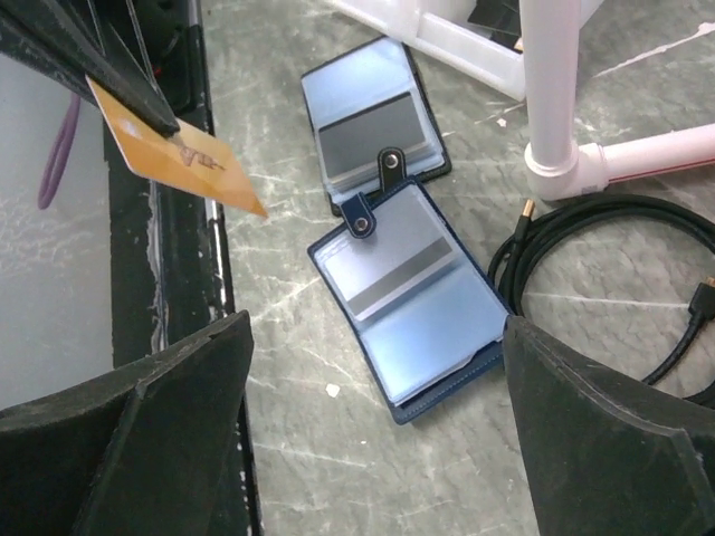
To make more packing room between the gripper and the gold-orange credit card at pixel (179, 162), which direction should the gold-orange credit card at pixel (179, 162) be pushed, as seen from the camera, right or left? left
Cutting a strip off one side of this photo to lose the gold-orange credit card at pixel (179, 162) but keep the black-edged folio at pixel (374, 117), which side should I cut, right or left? left
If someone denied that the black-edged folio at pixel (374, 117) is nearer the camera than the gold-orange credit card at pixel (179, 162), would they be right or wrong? right
